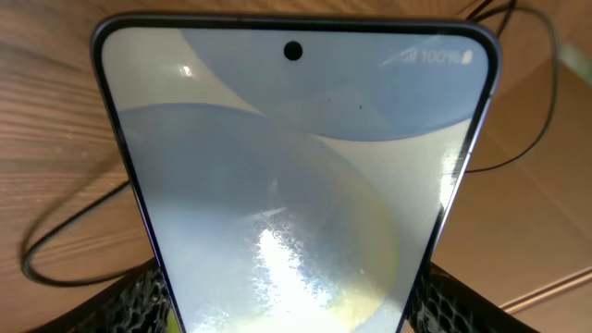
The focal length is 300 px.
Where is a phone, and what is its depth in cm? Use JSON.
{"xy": [297, 121], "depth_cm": 6.2}
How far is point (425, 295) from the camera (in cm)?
8.5
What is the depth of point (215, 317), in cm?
9.7
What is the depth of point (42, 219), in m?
0.184
